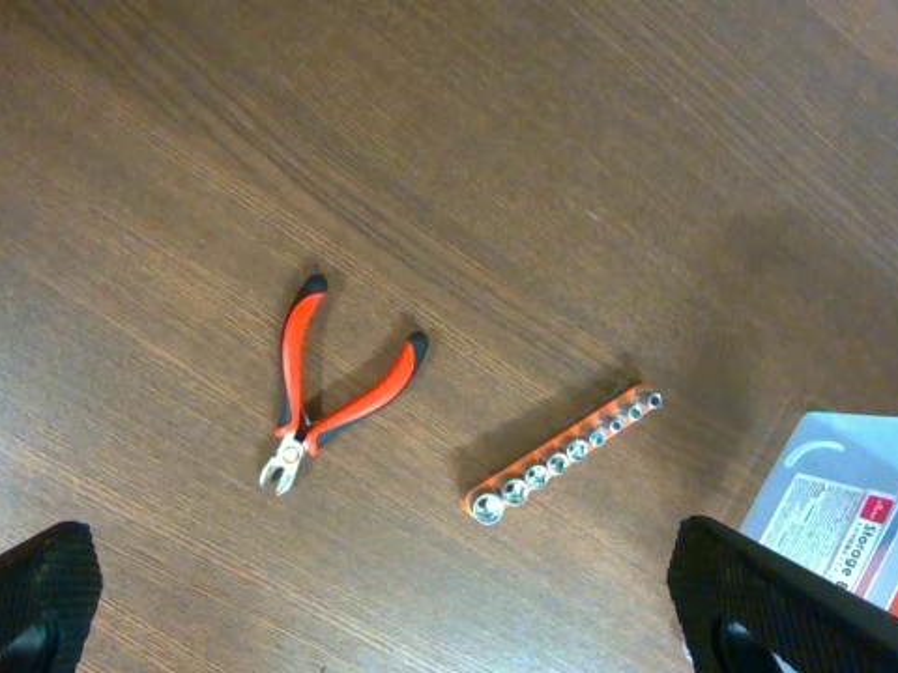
Question: tool tip to the orange socket rail near [635, 399], distance please
Use mm. A rough figure will do.
Answer: approx. 274 millimeters

